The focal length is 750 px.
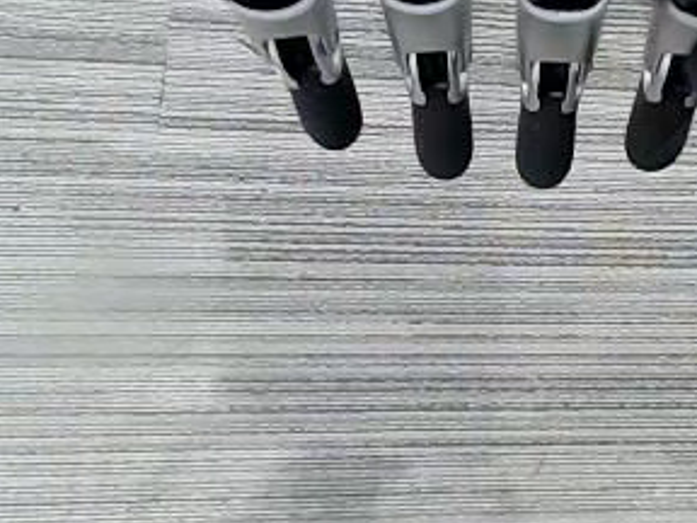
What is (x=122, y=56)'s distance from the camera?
639 millimetres

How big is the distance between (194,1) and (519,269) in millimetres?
336

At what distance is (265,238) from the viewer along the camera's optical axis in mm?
584

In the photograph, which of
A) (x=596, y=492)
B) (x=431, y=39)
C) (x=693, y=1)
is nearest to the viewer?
(x=693, y=1)

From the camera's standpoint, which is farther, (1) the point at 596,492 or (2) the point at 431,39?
(1) the point at 596,492

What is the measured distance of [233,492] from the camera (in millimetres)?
534

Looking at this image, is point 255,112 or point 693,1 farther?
point 255,112

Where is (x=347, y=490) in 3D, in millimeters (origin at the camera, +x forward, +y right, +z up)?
(523, 0, -157)

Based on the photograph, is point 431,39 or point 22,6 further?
point 22,6

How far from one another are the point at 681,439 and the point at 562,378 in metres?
0.10

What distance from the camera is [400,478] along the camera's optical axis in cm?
51.9

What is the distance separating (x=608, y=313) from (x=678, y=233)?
8.9 cm

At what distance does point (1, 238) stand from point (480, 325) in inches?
13.62

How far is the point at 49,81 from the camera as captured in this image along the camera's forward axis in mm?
639

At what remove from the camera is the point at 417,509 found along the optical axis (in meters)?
0.51

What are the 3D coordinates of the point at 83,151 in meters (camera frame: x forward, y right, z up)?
(0.621, -0.189, 0.081)

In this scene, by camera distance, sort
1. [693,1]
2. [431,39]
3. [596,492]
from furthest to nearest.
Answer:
[596,492] > [431,39] > [693,1]

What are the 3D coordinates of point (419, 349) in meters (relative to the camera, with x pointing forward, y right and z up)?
(0.545, 0.052, -0.064)

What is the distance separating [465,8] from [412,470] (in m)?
0.43

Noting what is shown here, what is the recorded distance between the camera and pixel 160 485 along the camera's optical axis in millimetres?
543

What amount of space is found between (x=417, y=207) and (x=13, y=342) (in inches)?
11.57

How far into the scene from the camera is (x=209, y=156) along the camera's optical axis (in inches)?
23.95

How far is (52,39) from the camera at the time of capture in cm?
64.8
